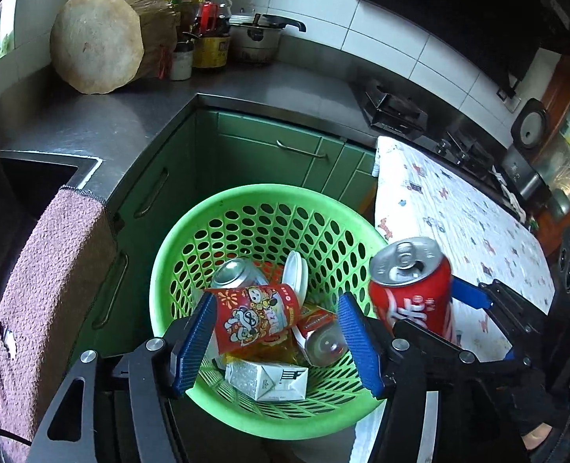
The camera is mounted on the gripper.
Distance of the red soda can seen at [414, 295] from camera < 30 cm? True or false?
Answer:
true
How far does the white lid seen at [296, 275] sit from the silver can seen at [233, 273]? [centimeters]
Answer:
Straight line: 8.0 cm.
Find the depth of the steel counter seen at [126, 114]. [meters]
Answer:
0.370 m from the camera.
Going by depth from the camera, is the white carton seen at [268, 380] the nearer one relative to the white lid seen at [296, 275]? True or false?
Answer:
true
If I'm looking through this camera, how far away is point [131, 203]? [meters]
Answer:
Maybe 0.327 m.
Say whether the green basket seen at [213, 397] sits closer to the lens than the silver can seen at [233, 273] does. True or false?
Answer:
true
